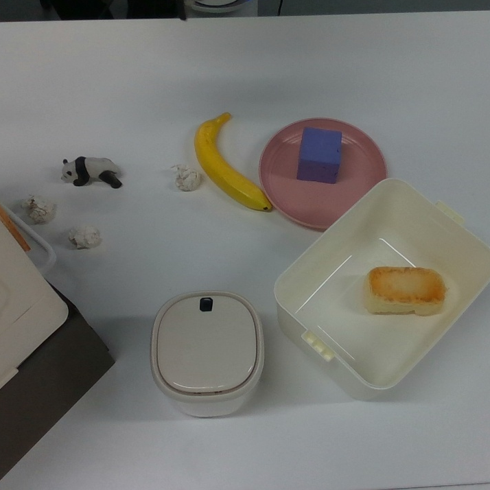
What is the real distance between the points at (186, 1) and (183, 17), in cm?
2.5
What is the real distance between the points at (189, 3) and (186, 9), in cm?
1.3
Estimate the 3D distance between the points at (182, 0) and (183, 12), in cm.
1.8
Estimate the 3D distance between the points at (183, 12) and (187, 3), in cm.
1.3
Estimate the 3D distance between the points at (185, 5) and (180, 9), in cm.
0.7
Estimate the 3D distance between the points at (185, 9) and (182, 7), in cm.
0.9
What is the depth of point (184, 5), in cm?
67.0
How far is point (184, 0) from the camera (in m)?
0.662
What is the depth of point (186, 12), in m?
0.680
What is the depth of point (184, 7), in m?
0.671
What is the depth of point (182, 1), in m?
0.659
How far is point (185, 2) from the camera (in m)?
0.665
